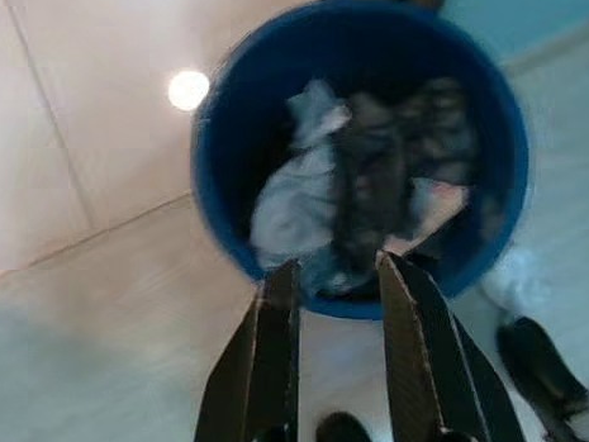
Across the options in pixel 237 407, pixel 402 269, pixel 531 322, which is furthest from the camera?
pixel 531 322

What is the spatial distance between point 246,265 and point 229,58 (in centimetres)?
17.8

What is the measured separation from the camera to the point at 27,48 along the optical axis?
0.748m

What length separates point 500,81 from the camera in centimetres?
44.3

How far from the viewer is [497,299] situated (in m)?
0.658

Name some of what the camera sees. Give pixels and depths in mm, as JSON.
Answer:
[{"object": "bin", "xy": [214, 177], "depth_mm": 453}]

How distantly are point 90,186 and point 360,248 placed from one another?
404 millimetres

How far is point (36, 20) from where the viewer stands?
0.760 m

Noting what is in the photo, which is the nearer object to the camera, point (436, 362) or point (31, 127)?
point (436, 362)

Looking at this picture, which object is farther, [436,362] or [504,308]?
[504,308]

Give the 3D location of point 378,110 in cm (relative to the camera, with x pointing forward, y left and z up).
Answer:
(48.9, -7.9, 10.4)

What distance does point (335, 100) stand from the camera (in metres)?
0.510

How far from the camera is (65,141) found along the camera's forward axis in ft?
2.354

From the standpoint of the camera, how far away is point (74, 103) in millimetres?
731

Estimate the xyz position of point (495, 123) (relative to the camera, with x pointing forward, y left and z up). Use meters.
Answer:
(0.450, -0.174, 0.084)

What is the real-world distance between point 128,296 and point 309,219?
30.3cm

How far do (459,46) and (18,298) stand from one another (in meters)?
0.602

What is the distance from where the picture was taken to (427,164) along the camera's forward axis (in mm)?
484
